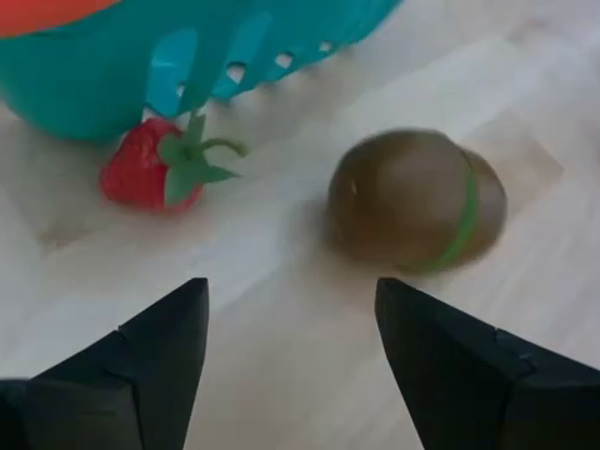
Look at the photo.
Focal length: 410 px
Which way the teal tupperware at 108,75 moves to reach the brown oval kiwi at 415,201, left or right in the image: right.
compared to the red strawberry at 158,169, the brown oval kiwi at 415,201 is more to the right in this shot.
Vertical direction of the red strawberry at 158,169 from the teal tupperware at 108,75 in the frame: down
